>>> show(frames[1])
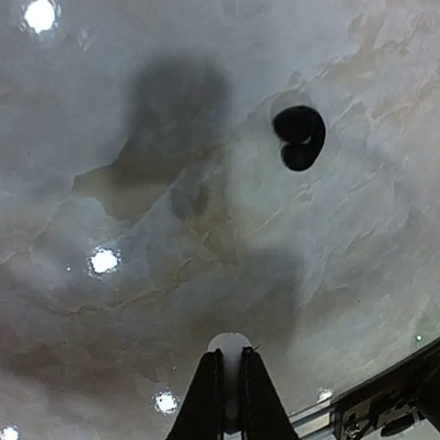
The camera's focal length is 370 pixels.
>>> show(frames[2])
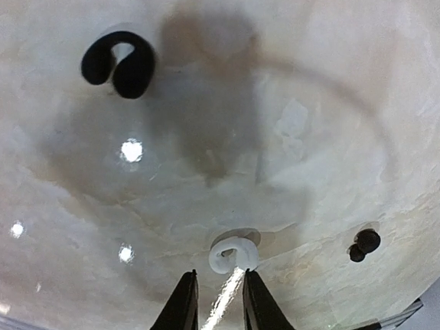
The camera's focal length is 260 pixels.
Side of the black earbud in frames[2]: left.
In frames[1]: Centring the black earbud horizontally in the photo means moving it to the left.
